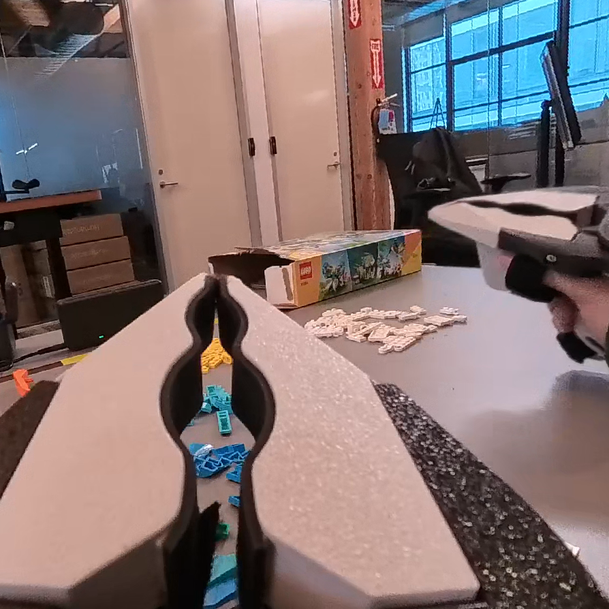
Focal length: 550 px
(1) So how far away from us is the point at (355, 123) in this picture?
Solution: 3.97 m
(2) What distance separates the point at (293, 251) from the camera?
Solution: 0.76 m
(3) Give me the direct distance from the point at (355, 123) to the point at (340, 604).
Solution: 4.12 m
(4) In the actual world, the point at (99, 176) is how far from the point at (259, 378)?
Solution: 4.37 m
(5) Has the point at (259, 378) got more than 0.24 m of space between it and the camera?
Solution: no
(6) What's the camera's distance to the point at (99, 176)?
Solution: 4.05 m
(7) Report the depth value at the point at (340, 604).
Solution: 0.07 m
